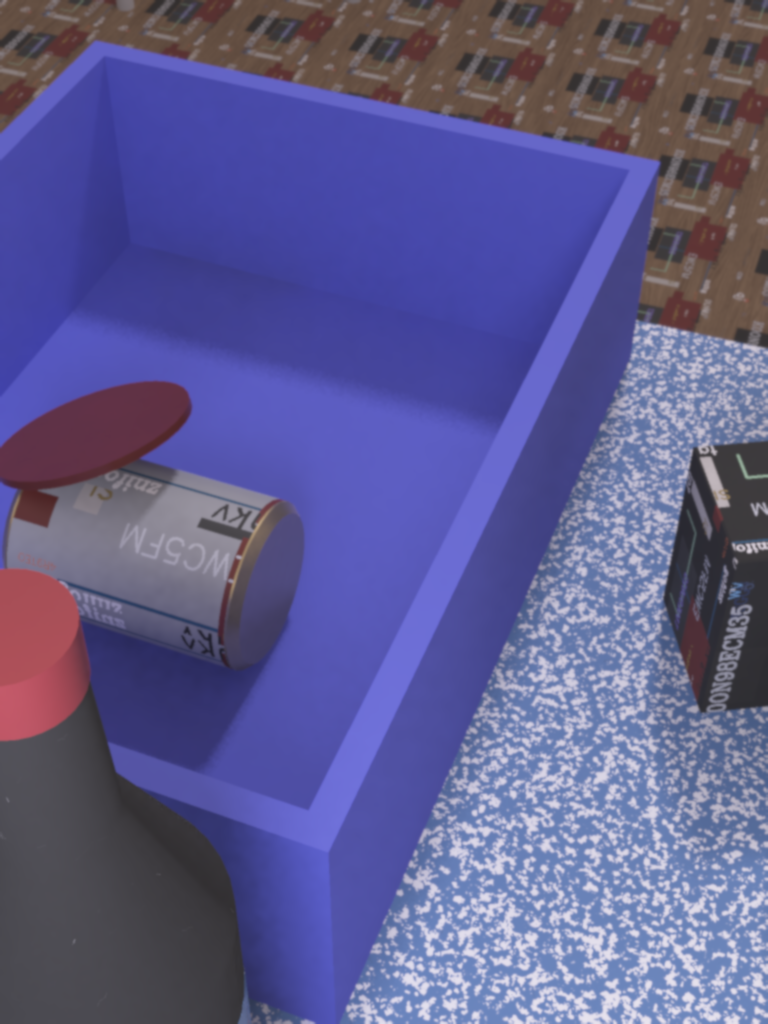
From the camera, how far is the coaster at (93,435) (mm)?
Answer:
651 millimeters
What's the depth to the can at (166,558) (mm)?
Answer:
630 millimeters
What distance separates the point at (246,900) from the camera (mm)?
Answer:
520 millimeters
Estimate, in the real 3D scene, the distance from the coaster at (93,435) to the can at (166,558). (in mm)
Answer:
64 millimeters
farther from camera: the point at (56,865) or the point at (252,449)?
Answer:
the point at (252,449)
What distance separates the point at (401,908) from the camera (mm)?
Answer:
598 millimeters
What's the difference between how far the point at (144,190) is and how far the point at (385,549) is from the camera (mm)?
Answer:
131 millimeters
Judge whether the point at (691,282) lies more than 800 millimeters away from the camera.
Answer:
yes
